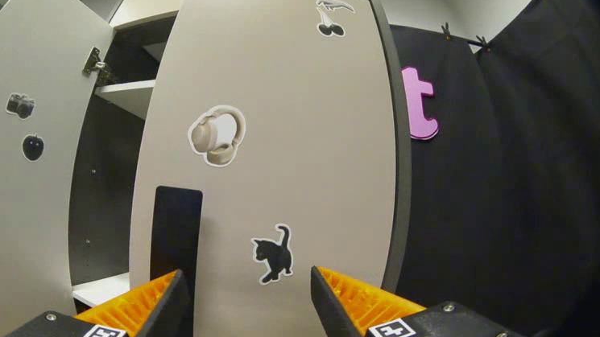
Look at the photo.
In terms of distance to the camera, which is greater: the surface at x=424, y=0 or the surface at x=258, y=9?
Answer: surface at x=424, y=0
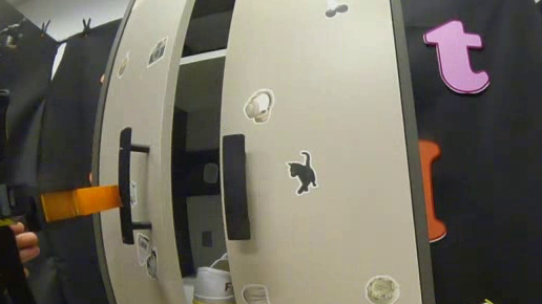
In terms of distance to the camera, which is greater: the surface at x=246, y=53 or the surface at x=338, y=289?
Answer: surface at x=246, y=53
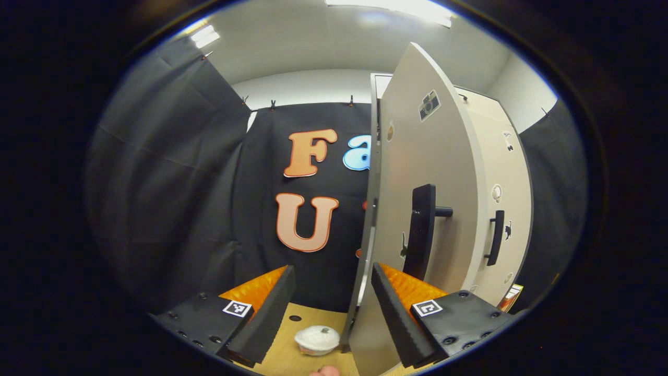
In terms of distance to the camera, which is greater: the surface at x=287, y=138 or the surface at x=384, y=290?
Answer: surface at x=287, y=138
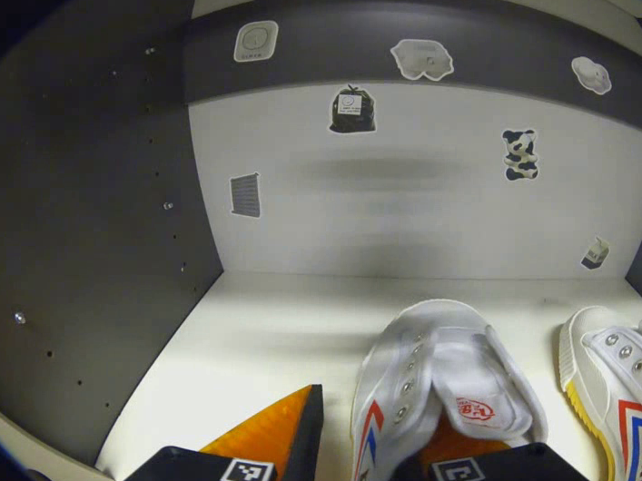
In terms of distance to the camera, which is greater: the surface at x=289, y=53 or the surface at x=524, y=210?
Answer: surface at x=524, y=210
